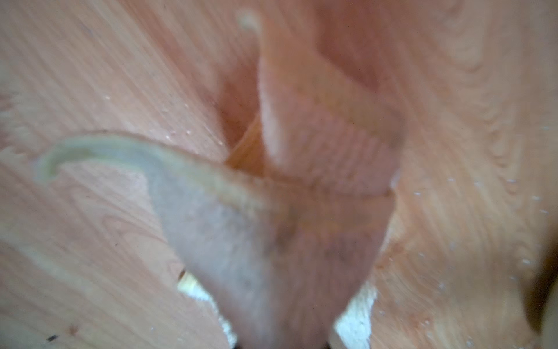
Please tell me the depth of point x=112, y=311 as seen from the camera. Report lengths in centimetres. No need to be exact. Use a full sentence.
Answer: The z-distance from the camera to point x=112, y=311 is 13 centimetres.
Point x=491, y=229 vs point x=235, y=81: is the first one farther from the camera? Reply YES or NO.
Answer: YES
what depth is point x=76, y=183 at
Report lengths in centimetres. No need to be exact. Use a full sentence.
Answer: The z-distance from the camera to point x=76, y=183 is 10 centimetres.
